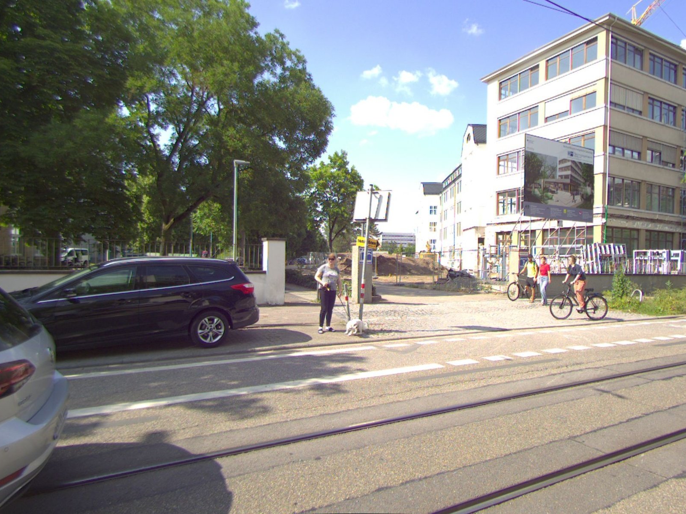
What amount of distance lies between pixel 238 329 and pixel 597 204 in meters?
35.1

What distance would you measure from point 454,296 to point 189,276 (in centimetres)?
1116

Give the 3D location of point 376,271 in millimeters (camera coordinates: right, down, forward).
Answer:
(3210, 1352, 40406)

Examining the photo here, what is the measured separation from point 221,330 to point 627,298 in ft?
46.3

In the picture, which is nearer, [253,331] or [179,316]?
[179,316]

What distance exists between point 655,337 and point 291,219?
1754 centimetres

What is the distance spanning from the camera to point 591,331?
909 centimetres

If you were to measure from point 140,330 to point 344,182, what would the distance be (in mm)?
38184

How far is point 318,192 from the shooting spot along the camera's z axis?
45235 millimetres

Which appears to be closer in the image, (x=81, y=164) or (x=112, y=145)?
(x=112, y=145)

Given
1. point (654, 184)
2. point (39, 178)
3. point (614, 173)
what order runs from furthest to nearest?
point (654, 184) → point (614, 173) → point (39, 178)

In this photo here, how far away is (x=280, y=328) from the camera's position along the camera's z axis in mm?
8889

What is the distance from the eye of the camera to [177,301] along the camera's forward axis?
7.11 m

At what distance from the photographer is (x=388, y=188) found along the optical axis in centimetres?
960

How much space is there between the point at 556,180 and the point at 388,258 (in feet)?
88.5

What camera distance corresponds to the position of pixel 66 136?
597 inches

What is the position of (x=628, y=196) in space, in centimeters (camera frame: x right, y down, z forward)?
(2833, -574, 4066)

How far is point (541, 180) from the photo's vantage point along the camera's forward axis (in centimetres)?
1877

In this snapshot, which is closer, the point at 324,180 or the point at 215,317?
the point at 215,317

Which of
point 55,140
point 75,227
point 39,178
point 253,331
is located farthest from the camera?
point 39,178

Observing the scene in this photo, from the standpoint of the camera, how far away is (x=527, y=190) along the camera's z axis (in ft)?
59.8

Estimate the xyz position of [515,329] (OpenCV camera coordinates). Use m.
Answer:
(3.98, 1.60, 9.56)

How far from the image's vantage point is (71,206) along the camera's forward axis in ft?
56.2
